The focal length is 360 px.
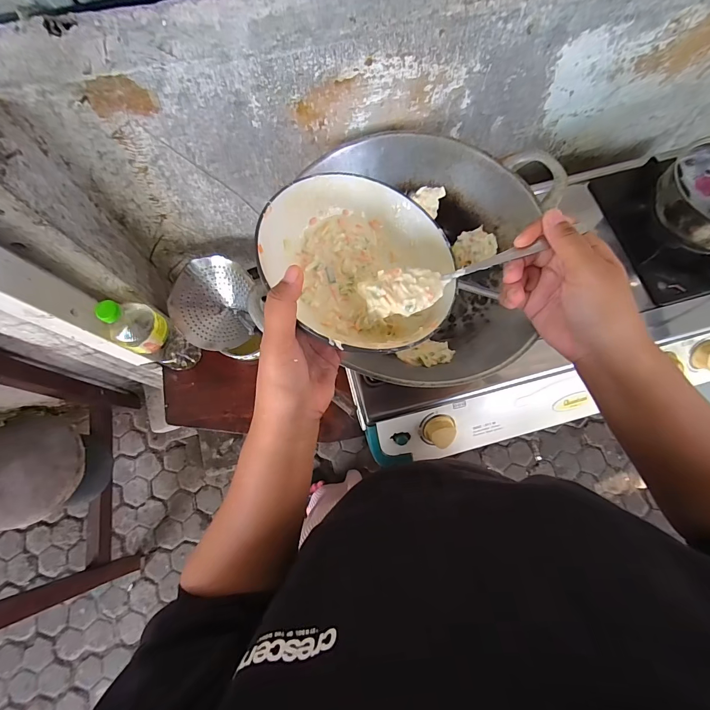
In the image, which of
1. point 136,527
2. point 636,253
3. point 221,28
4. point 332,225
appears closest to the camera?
point 332,225

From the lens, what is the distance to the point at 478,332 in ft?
1.65

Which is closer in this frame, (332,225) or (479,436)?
(332,225)

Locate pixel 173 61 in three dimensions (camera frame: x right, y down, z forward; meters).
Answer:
(-0.205, -0.332, 0.409)

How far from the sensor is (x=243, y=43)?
41.1 centimetres

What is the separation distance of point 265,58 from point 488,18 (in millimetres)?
275

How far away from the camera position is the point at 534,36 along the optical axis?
47.0 centimetres

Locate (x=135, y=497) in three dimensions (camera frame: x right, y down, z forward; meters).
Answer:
(-0.839, 0.544, 1.385)

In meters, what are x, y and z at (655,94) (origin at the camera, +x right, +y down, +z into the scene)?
(0.517, -0.448, 0.622)

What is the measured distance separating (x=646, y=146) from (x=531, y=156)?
1.506ft

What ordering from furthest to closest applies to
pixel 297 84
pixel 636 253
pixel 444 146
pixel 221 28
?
pixel 636 253
pixel 444 146
pixel 297 84
pixel 221 28

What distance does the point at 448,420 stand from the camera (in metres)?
0.60

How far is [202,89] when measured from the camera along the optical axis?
1.443ft

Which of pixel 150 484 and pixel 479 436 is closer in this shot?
pixel 479 436

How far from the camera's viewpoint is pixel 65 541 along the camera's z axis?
1.34m

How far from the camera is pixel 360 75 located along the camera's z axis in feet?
1.53

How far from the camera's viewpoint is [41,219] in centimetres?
43.7

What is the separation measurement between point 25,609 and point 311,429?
1.08 m

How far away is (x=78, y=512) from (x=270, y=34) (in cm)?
164.9

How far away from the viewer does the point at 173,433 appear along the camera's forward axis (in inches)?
55.29

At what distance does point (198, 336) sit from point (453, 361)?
492 mm

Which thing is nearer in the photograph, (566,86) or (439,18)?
(439,18)

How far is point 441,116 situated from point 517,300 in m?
0.42
